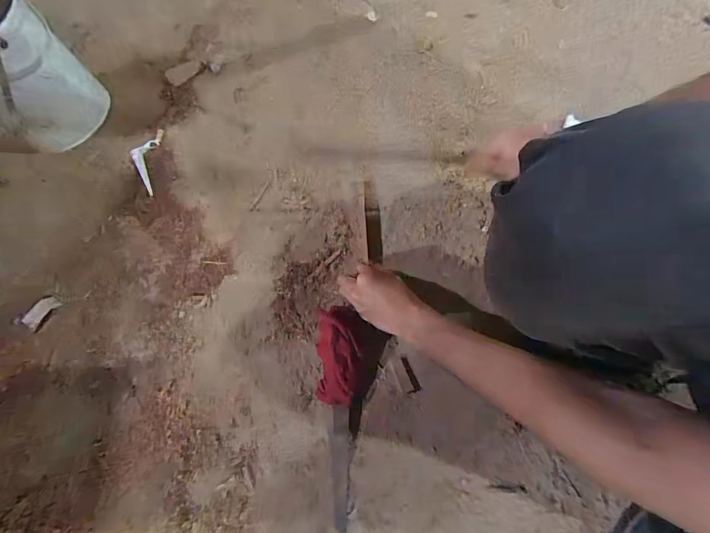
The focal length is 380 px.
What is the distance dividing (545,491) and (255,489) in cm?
36.9

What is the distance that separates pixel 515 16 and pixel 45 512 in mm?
1106

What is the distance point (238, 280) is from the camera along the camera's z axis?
1.933 ft

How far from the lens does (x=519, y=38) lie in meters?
0.734

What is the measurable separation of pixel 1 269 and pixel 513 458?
0.790 metres

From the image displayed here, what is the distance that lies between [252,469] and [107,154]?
59.4 cm

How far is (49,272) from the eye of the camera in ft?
1.946

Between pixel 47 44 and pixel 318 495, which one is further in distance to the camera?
pixel 47 44

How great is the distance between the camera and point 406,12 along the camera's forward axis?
0.765 meters

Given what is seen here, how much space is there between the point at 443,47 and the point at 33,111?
719mm

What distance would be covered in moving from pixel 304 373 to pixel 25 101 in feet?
1.995

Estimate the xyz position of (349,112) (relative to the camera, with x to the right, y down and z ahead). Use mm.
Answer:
(-10, -281, 697)

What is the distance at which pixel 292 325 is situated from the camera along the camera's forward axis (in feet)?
1.820

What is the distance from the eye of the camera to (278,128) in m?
0.690

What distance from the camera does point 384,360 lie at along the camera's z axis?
0.536 meters

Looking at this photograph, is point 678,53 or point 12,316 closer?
point 12,316

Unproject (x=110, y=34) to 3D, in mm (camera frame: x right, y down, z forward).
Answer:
(-504, -477, 784)

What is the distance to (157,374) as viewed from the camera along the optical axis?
1.770 ft

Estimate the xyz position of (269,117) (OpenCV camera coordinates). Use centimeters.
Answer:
(-15.7, -27.3, 70.1)

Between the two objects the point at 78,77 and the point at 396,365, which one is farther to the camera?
the point at 78,77

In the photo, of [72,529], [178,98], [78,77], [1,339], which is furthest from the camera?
[178,98]

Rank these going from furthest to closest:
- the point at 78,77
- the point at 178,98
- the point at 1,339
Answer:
the point at 178,98
the point at 78,77
the point at 1,339

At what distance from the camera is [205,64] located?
2.362 ft
